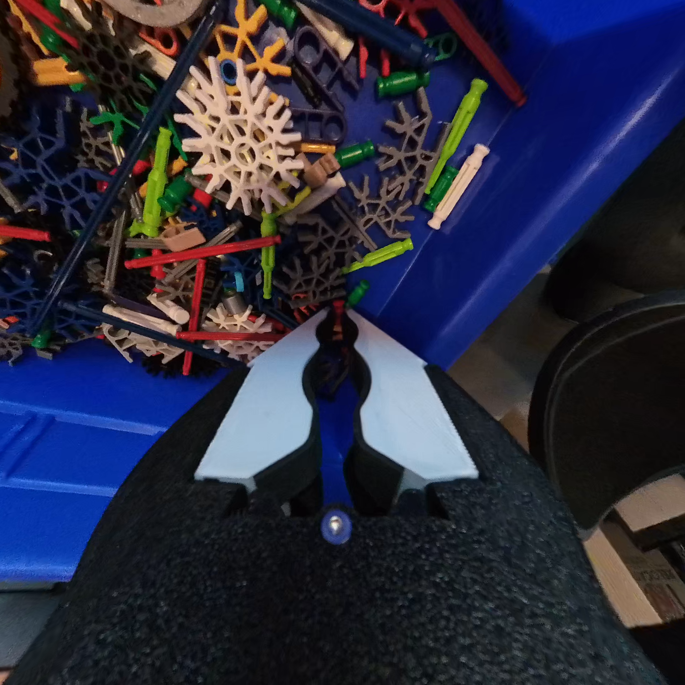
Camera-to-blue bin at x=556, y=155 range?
Around 3.5 inches.
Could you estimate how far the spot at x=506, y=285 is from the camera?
4.0 inches, roughly.
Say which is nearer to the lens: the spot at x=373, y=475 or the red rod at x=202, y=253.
The spot at x=373, y=475, I think.
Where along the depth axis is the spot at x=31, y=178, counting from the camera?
The spot at x=31, y=178 sits about 3.8 inches away.
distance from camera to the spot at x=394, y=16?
Roughly 3.5 inches.
